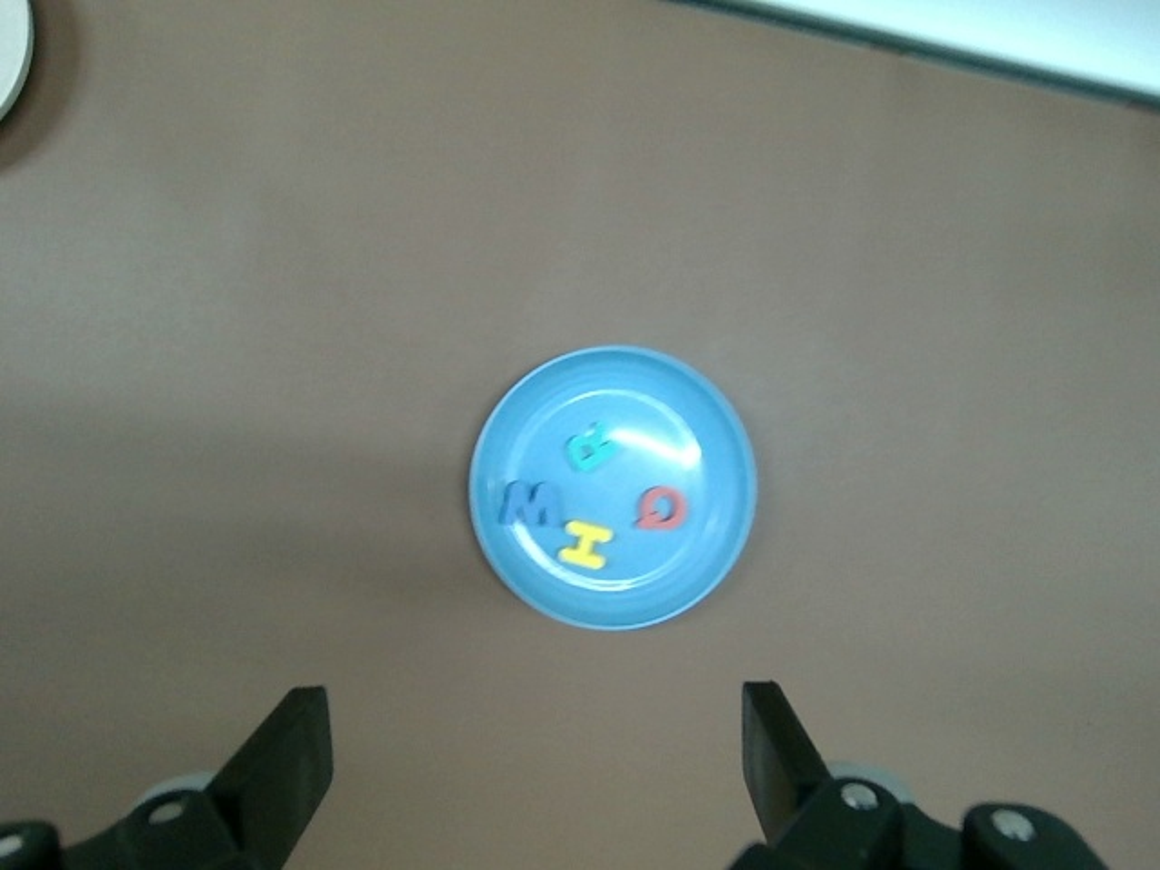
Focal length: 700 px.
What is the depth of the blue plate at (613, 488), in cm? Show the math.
Actual size ≈ 19.7 cm
Edges: (486, 424), (740, 551)
Size in the image = √((740 − 486)² + (551 − 424)²) = 284 px
Distance from the camera = focal length × actual size ÷ size in the image = 700 × 19.7 ÷ 284 = 48.6 cm
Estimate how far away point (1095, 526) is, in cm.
52.1
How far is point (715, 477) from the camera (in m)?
0.51
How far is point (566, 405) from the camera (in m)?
0.50
